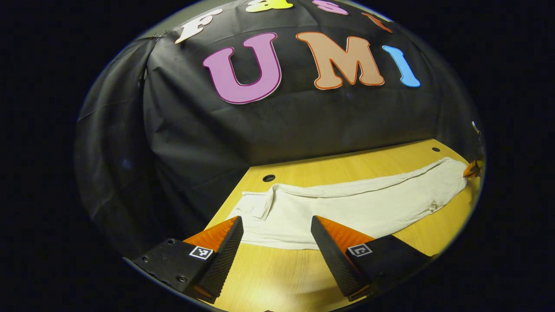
> Distance of the spot at pixel column 330, row 252 from the lens, in inches? Round it. Just the number.
3
> Judging from the image, how far is the spot at pixel column 324, row 225 from the spot at pixel column 322, row 195, in inches? Round it. Just the number.
9
> Determine the distance from the spot at pixel column 359, row 228 to the spot at pixel column 370, row 138. Measure in inches. Round it. Just the number.
17
> How far does the camera sit from the spot at pixel column 370, row 95, in inches? Round it. Just the number.
14
> Estimate the true distance between the spot at pixel column 328, row 247 and the spot at pixel column 370, row 95. Measure in inches. Round it. Just the number.
20
